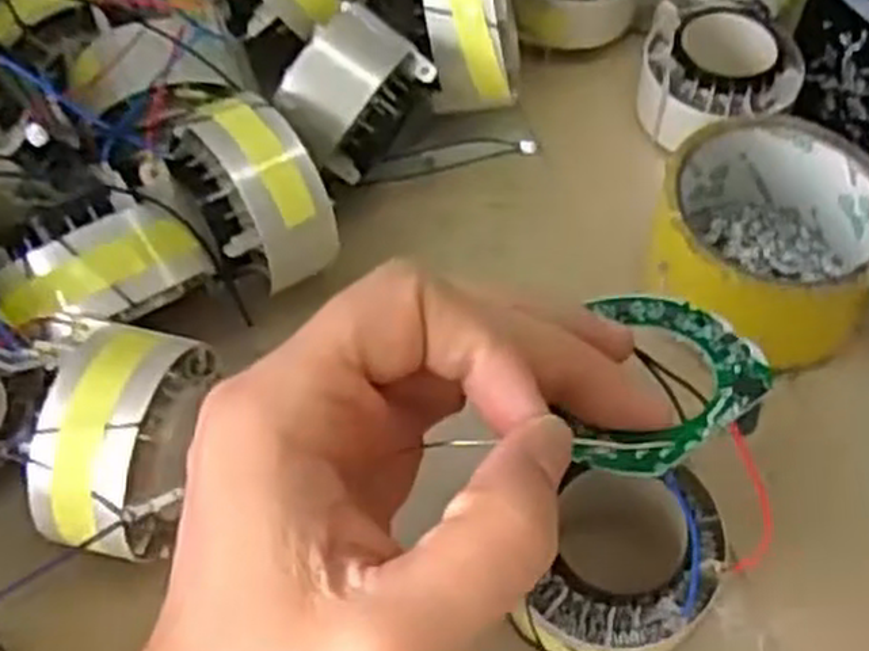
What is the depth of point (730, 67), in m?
0.409
